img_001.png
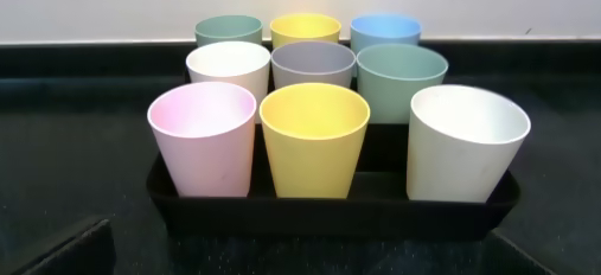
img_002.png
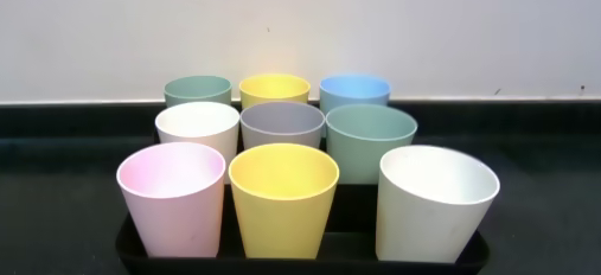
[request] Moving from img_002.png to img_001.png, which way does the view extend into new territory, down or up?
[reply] down
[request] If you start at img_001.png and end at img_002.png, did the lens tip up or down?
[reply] up
